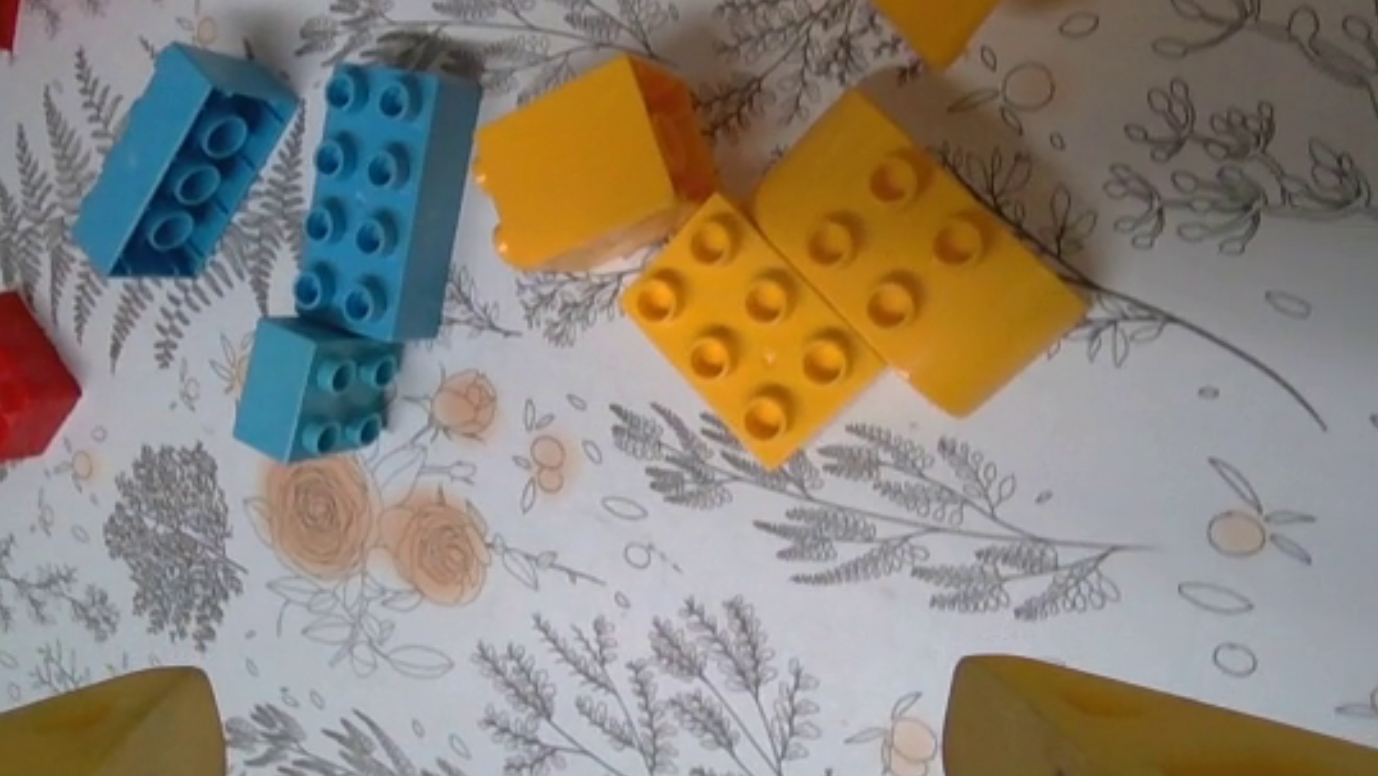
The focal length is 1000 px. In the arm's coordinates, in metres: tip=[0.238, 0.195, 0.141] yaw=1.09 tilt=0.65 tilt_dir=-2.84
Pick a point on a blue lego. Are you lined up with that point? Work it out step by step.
Blue lego: at (213, 111)
Going straight down, the gripper lands at: (873, 498)
Gap right in the picture ≈ -0.160 m
Gap up in the picture ≈ 0.096 m
Picture right, in the arm's axes = (cos(yaw), sin(yaw)) = (cos(1.09), sin(1.09)) = (0.462, 0.887)
Picture up, in the arm's axes = (-sin(yaw), cos(yaw)) = (-0.887, 0.462)
Move = gap right · picture right + gap up · picture up = -0.160 · (0.462, 0.887) + 0.096 · (-0.887, 0.462) = (-0.159, -0.098) m
Target = tip + move = (0.238, 0.195) + (-0.159, -0.098) = (0.079, 0.097) m
Distance to move = √((-0.159)² + (-0.098)²) = 0.187 m
Lined up (within 0.02 m)? 0.187 ≥ 0.02, so no
